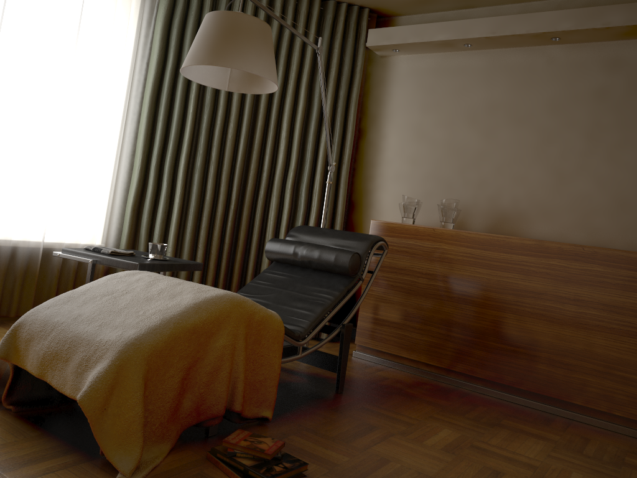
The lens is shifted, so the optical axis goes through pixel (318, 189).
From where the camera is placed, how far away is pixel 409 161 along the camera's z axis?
13.1 feet

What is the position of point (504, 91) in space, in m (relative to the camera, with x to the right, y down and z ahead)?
(1.25, -0.66, 3.68)

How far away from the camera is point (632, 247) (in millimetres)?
3151

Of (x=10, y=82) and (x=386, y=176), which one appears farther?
(x=386, y=176)

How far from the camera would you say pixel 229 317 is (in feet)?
6.62

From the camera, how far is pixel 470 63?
12.6ft

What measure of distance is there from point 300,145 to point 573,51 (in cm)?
190

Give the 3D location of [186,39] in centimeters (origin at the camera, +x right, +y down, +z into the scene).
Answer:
(-92, -104, 382)

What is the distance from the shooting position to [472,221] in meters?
3.68

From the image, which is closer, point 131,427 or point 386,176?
point 131,427

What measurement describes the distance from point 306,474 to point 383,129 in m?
2.79

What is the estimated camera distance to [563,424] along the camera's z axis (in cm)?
273

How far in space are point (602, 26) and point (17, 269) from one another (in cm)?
368

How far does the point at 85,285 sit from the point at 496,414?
2033 mm

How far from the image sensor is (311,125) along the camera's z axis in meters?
4.00

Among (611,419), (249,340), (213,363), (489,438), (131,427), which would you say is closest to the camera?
(131,427)

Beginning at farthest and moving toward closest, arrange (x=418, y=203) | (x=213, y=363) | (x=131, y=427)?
(x=418, y=203)
(x=213, y=363)
(x=131, y=427)

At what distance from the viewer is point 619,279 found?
278 centimetres

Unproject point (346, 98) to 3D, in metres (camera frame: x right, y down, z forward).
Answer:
(0.21, -0.68, 4.07)

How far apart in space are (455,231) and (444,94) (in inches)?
44.4

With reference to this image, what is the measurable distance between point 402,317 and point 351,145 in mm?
1313

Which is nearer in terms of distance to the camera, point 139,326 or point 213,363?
point 139,326

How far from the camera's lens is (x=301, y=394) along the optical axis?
2627 mm
